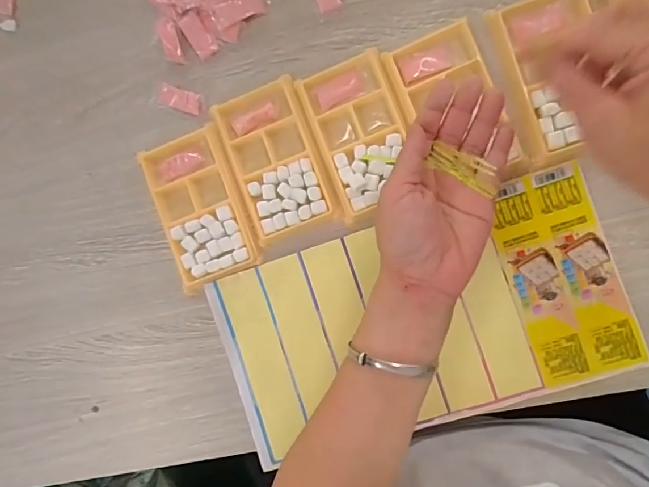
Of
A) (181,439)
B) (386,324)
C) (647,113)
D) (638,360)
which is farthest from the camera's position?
(181,439)

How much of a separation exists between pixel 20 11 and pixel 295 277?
1.293 feet

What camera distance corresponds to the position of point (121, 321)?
41.1 centimetres

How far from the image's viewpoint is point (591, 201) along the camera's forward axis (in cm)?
35.3

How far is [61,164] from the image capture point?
1.403 feet

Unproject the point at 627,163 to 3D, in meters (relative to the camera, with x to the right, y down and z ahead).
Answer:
(0.162, -0.043, 0.232)

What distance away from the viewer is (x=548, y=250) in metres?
0.357

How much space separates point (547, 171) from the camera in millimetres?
357

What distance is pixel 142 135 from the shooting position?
409 millimetres

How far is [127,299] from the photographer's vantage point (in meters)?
0.410

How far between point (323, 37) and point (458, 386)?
0.325 m

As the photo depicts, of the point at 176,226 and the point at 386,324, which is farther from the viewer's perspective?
the point at 176,226

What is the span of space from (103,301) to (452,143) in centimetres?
34.4

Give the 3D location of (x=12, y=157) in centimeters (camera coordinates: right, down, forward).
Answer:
(-31.2, -8.6, 43.3)

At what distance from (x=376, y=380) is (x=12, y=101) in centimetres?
44.0

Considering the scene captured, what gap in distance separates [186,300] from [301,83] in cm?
22.1

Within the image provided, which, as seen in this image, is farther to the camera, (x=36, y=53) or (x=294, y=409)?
(x=36, y=53)

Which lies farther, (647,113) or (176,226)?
(176,226)

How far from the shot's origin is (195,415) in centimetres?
39.7

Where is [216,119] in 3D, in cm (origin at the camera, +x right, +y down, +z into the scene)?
(-9.8, -11.3, 39.4)

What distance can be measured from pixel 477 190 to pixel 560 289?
12.8cm

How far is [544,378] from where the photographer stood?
35.4 cm

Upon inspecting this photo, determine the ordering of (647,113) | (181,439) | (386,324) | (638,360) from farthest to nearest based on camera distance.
(181,439) → (638,360) → (386,324) → (647,113)
